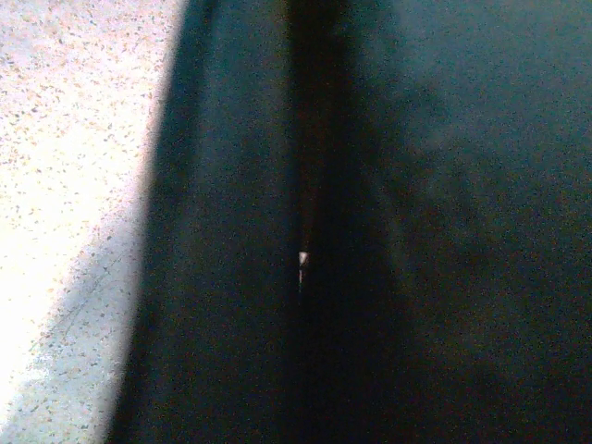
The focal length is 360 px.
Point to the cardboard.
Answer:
(444, 231)

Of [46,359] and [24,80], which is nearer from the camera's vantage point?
[24,80]

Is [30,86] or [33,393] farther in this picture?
[33,393]

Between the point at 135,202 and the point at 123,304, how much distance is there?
91 millimetres

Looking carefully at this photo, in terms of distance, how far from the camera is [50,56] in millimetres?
278

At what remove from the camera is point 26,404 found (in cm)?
29.6

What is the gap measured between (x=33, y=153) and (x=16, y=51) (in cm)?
7.6

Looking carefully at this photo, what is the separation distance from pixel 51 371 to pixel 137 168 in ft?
0.608

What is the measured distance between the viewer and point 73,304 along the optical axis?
0.301 meters

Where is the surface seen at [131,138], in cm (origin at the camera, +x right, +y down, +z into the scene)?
(-13.9, -7.0, 30.3)

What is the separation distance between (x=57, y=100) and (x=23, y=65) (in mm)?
32

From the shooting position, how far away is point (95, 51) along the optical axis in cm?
28.8

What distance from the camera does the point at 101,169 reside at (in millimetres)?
298

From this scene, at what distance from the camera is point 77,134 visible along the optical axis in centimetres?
28.9

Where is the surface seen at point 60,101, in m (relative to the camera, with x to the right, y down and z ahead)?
(-0.187, -0.096, 0.283)

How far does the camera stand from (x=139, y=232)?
1.025 ft

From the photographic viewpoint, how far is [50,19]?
0.276 metres
